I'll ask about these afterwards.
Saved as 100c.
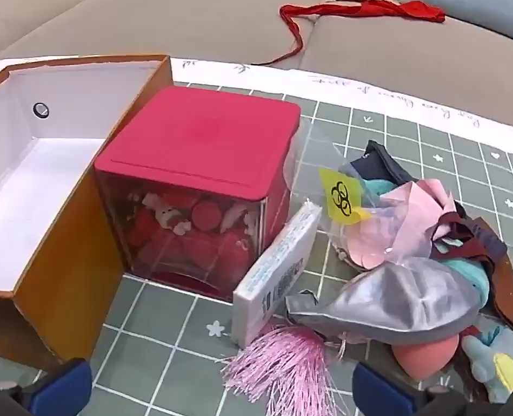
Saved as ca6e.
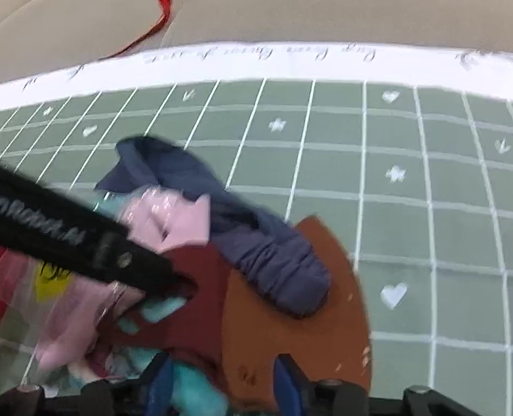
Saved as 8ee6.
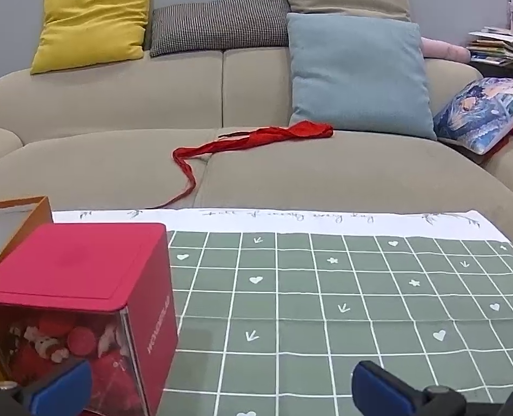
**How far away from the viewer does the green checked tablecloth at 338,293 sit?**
438 millimeters.

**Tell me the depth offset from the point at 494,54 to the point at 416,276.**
-752 millimeters.

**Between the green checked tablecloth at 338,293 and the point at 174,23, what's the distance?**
1217 millimeters.

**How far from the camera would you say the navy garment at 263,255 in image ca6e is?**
214 millimeters.

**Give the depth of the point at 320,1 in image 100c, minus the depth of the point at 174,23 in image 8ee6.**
-388 millimeters.

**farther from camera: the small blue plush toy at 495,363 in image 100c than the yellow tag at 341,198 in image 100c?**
No.

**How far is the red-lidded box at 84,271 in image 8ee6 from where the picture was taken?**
252 millimeters.

